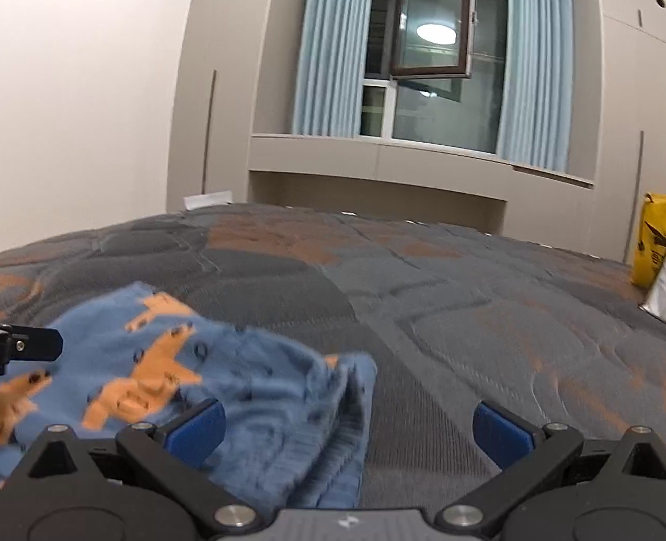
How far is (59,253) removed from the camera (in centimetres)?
57.4

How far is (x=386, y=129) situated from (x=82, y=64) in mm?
1931

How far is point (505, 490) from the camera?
57mm

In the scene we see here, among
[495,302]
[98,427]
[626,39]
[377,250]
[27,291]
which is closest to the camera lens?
[98,427]

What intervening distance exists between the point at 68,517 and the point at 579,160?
246.0 centimetres

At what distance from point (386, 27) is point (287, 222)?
2.121 m

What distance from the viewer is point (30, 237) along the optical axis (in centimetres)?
134.8

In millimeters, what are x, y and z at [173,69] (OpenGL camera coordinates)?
(-972, 1248, -2011)

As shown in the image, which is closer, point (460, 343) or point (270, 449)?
point (270, 449)

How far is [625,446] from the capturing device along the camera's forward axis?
0.206 ft

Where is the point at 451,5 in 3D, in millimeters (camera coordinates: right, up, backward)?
(806, 1918, -2204)

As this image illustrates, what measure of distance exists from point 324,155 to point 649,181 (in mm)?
1812

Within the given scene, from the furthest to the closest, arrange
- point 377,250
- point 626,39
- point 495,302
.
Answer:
point 626,39, point 377,250, point 495,302

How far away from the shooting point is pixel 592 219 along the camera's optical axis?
171.8cm

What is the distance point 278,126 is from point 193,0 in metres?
1.077

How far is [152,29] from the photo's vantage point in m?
1.738

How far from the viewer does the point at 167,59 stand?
76.26 inches

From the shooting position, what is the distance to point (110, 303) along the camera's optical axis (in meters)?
0.247

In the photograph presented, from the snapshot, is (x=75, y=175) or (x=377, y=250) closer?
(x=377, y=250)

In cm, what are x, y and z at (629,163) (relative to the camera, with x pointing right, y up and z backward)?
(158.3, 63.5, -159.6)

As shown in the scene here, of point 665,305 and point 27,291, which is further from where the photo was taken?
point 665,305

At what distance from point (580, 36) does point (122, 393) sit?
2.800 m

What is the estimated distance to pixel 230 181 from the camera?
6.947 feet
